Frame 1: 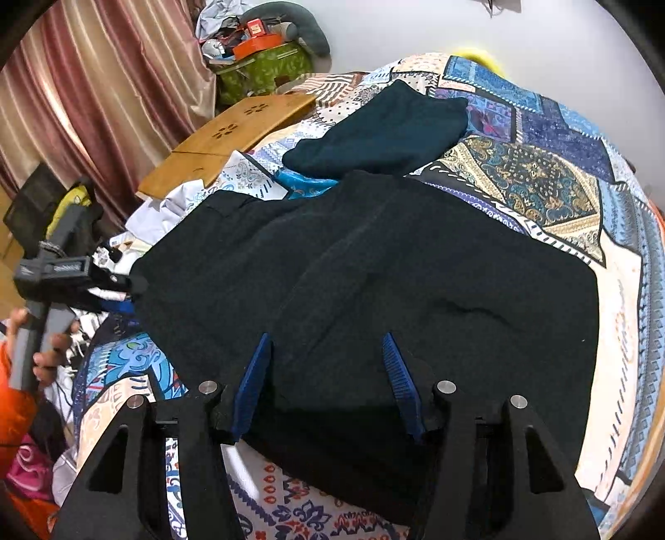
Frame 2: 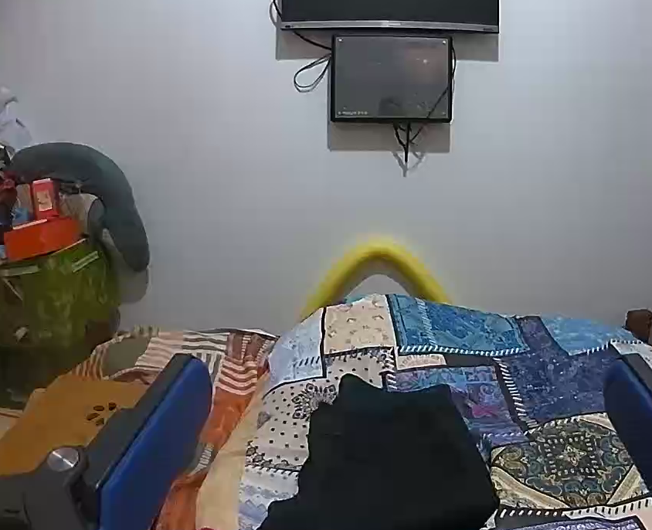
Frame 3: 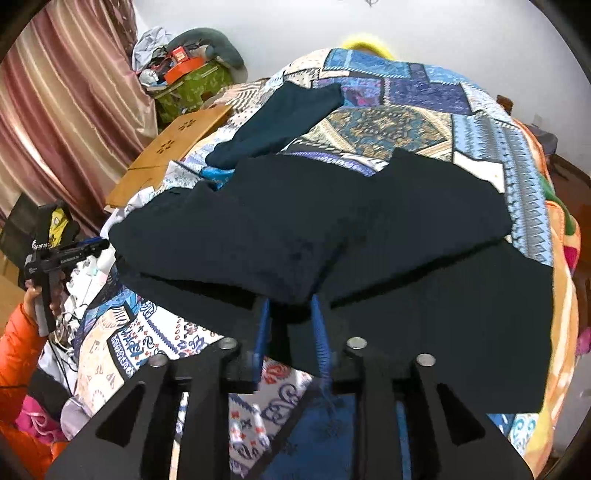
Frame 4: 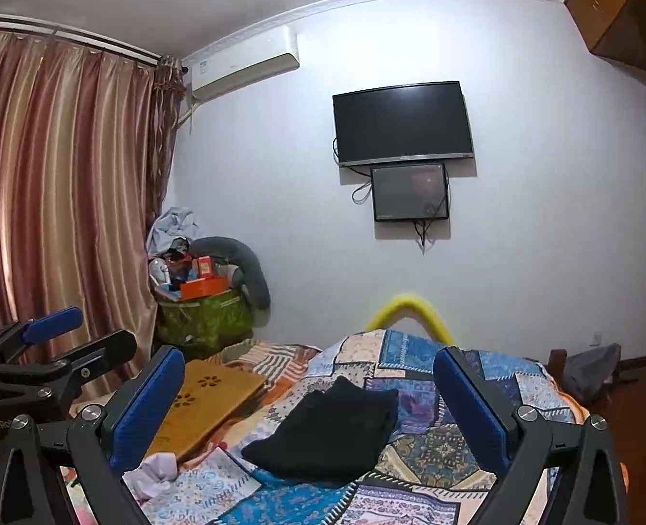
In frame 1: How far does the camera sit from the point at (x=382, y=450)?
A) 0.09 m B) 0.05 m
A) 0.09 m
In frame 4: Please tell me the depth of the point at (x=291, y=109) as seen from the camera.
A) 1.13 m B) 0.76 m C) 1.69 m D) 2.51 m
C) 1.69 m
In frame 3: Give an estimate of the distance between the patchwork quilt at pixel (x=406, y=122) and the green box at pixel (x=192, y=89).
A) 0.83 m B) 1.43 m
B) 1.43 m
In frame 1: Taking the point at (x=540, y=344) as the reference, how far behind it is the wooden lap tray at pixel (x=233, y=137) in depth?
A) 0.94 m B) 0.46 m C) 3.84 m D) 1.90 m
B) 0.46 m
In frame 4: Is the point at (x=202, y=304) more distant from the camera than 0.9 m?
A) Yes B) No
A) Yes
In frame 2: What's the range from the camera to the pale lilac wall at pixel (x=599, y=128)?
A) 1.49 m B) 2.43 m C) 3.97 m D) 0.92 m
A) 1.49 m
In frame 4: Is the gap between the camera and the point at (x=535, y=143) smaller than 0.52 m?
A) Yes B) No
B) No
